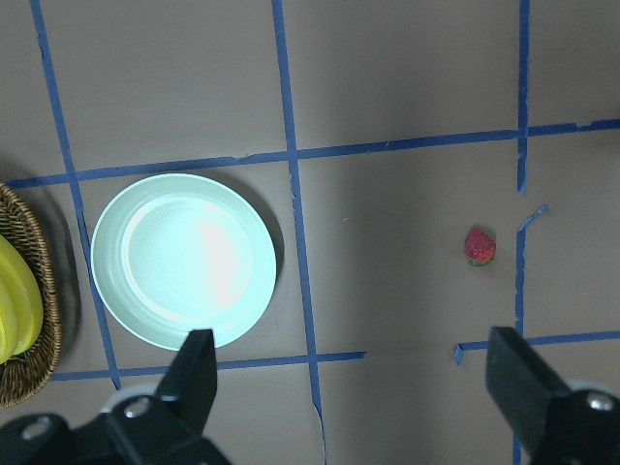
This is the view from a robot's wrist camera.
Query: Which side edge of the frame is the strawberry at pixel (x=479, y=244) closest to: left or right?
Result: Right.
Query: In a top-bottom mirrored copy of this photo, which side shows the strawberry at pixel (x=479, y=244), left or right?
Result: Right.
Query: The plate at pixel (x=184, y=256) gets reached by a sideways scan starting at the image centre if the scan goes which way, right or left?
Result: Left.
Query: Were the plate at pixel (x=184, y=256) exchanged with an item placed at the very middle of the picture, in which direction, left or right, would the plate at pixel (x=184, y=256) be carried?
Result: Right.
